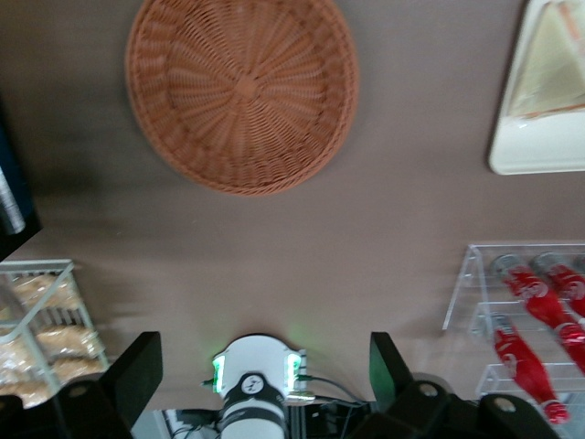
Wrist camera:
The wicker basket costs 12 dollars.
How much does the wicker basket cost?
The wicker basket costs 12 dollars.
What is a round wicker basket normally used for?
Holding or serving food
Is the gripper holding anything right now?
No, the gripper is open and isn't holding anything.
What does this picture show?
A robot's workspace seen from above, with a round woven basket, a wire basket of packaged food, a clear rack of red bottles, a wrapped sandwich on a white tray, and part of a white robot between two black gripper fingers.
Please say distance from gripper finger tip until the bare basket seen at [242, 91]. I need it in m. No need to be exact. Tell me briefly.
0.41m.
